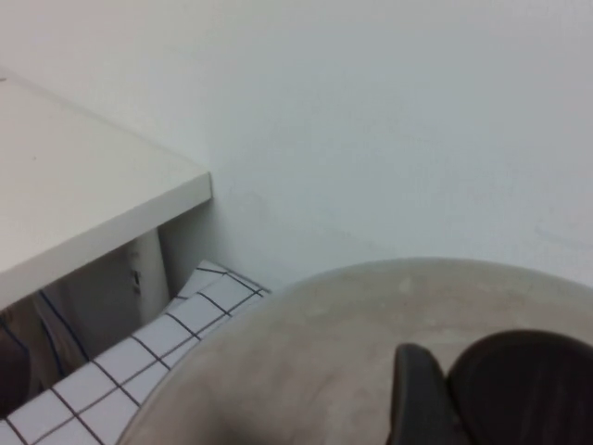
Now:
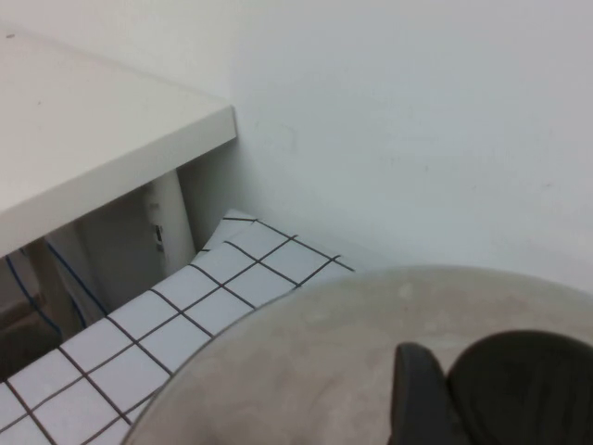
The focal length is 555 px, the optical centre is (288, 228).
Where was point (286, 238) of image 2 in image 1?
[252, 292]
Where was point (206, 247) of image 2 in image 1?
[180, 295]
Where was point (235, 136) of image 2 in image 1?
[211, 197]
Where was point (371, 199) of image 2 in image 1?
[326, 263]
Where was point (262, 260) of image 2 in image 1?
[231, 312]
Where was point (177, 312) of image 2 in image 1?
[155, 359]
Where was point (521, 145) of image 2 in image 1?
[444, 235]
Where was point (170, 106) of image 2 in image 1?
[154, 168]
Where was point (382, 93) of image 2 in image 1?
[337, 180]
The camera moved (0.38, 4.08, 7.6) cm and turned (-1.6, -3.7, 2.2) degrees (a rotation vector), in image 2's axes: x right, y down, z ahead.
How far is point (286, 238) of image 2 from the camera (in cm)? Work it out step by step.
Same point in image 1: (252, 292)
Lens distortion: small
Corrected for the turn = (252, 292) rotated by (1.6, 3.7, -2.2) degrees = (290, 277)
Parallax in y = 277 - 238 = 39 px
Pixels from centre = 277 - 228 = 49 px
Depth = (focal length × move down - pixels from centre × move ahead) / parallax = (555 × 4.08 - 49 × 7.6) / 39 = (2264.4 - 372.4) / 39 = 1892 / 39 = 48.5 cm
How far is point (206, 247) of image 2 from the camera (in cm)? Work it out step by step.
Same point in image 1: (180, 295)
Lens distortion: small
Corrected for the turn = (180, 295) rotated by (1.6, 3.7, -2.2) degrees = (219, 282)
Parallax in y = 282 - 247 = 35 px
Pixels from centre = 282 - 228 = 54 px
Depth = (focal length × move down - pixels from centre × move ahead) / parallax = (555 × 4.08 - 54 × 7.6) / 35 = (2264.4 - 410.4) / 35 = 1854 / 35 = 53.0 cm
